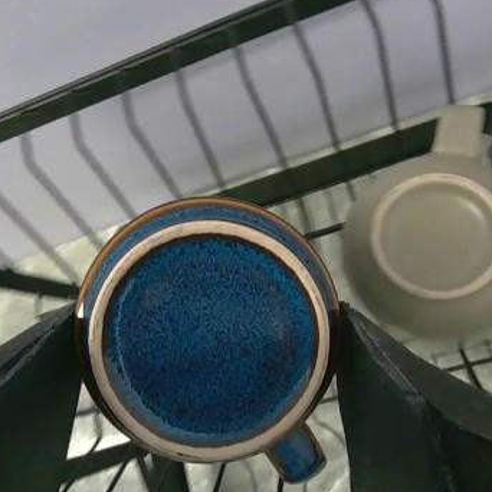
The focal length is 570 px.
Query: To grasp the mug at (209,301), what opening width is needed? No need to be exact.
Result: ~6 cm
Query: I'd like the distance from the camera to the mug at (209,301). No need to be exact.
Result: ~13 cm
